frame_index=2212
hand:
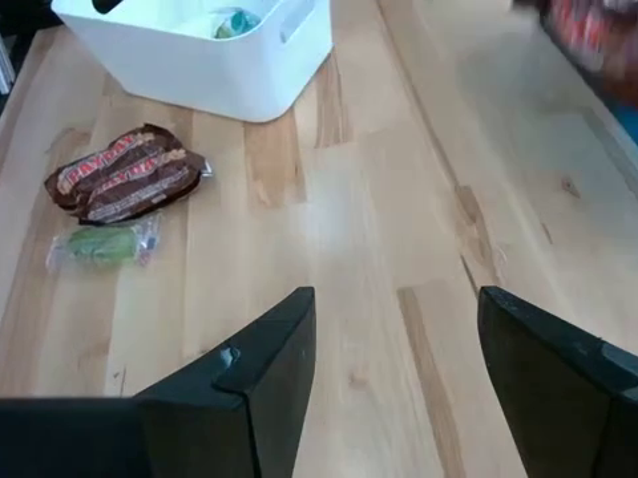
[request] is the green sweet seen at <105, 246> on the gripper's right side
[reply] no
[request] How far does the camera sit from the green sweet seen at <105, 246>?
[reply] 289 mm
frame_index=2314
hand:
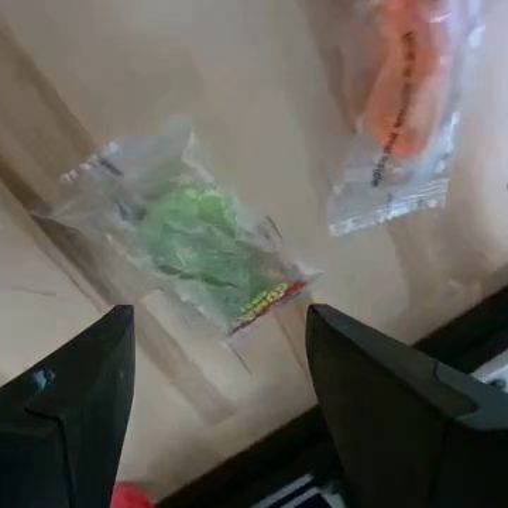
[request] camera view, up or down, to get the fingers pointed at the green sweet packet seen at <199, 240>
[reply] up
